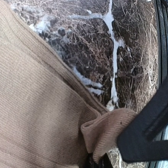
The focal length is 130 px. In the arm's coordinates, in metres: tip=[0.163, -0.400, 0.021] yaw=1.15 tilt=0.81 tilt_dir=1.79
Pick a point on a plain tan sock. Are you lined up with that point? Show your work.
Plain tan sock: pixel (25, 111)
Spot straight below the gripper: (89, 152)
Error right in the picture ≈ -0.048 m
Error up in the picture ≈ 0.040 m
Picture right, in the arm's axes = (cos(yaw), sin(yaw)) = (cos(1.15), sin(1.15)) = (0.408, 0.913)
Picture up, in the arm's axes = (-sin(yaw), cos(yaw)) = (-0.913, 0.408)
Move = error right * picture right + error up * picture up = -0.048 * (0.408, 0.913) + 0.040 * (-0.913, 0.408) = (-0.056, -0.028) m
New position = tip + move = (0.163, -0.400) + (-0.056, -0.028) = (0.107, -0.428) m
Distance to move = sqrt((-0.056)^2 + (-0.028)^2) = 0.063 m
Lined up (within 0.02 m)? 0.063 >= 0.02, so no
